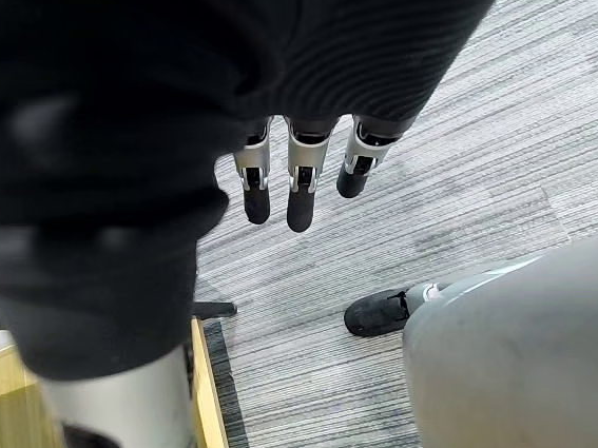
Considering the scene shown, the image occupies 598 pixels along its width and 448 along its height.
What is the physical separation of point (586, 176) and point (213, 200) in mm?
620

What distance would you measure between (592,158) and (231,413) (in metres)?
0.715

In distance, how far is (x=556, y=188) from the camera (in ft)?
1.639

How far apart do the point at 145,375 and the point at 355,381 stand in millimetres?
535

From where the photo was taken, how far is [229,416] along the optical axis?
1.865 feet

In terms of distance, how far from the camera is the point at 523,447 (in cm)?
9.5

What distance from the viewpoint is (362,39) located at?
5.7 cm

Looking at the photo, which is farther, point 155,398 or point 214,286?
point 214,286

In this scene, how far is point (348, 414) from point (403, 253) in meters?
0.279

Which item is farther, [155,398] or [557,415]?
[557,415]

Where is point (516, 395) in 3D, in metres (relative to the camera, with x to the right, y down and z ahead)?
(0.066, 0.053, 0.100)

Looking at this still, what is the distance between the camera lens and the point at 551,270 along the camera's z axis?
4.30 inches

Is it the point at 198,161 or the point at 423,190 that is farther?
the point at 423,190

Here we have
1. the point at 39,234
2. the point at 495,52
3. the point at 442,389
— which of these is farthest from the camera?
the point at 495,52

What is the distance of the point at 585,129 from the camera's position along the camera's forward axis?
0.504m

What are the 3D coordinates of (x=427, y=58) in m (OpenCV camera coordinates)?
(0.025, -0.032, 0.066)

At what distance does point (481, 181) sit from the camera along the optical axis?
530 millimetres

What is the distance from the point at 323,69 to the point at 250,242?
57.2 cm

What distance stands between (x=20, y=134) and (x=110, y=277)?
0.068 ft

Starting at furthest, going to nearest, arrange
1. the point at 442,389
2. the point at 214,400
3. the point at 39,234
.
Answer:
the point at 214,400 > the point at 442,389 > the point at 39,234

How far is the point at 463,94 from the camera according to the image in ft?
1.852

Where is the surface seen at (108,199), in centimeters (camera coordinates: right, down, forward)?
(-2.6, -0.3, 4.1)

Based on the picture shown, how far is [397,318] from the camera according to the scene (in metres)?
0.501
